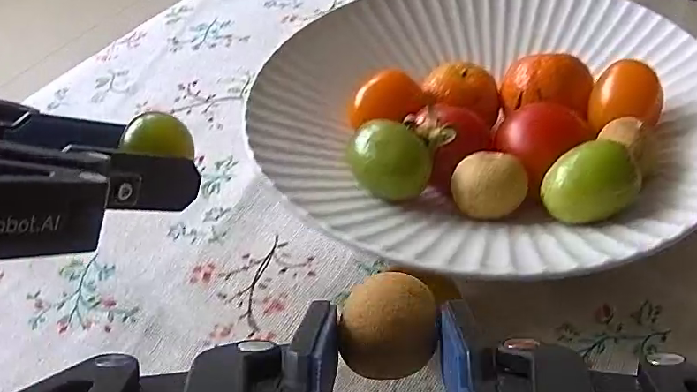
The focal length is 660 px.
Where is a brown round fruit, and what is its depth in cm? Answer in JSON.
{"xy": [389, 337], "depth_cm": 13.6}
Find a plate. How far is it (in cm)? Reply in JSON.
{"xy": [481, 24], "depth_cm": 31.7}
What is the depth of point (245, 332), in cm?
21.9
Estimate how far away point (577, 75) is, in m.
0.253
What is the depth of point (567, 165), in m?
0.207
